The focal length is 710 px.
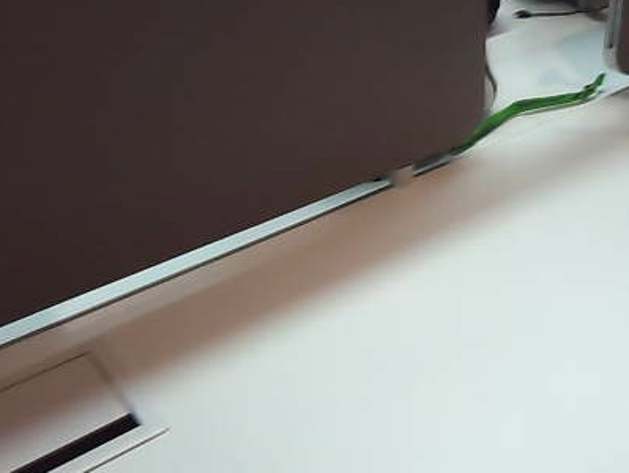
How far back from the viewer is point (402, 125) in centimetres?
63.3

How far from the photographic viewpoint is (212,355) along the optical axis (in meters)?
0.493

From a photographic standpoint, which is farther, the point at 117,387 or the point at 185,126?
the point at 185,126

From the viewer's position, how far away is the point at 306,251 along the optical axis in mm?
593

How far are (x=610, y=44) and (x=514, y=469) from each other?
574mm

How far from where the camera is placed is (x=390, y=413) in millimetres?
422

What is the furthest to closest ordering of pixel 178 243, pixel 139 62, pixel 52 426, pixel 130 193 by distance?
pixel 178 243 → pixel 130 193 → pixel 139 62 → pixel 52 426

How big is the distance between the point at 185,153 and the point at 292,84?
0.096 meters

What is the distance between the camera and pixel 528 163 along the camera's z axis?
68.4 centimetres

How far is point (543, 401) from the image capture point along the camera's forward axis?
1.355 ft

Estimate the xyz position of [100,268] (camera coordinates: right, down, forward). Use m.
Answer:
(-0.151, 0.024, 0.532)

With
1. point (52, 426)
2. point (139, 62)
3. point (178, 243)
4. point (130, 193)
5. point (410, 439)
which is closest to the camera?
point (410, 439)

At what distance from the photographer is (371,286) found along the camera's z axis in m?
0.538

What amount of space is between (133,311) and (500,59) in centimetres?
62.6

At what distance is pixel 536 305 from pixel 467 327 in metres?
0.055

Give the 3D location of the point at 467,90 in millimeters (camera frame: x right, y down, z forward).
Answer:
(141, -135, 661)

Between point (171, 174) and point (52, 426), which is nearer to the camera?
point (52, 426)

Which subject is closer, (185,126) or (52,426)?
(52,426)

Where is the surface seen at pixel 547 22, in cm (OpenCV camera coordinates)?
(35.1, -32.2, 107.1)

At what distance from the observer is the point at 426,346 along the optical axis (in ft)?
1.546

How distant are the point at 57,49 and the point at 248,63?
0.127 meters

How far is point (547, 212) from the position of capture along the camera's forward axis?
602 mm

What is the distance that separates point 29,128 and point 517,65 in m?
0.653
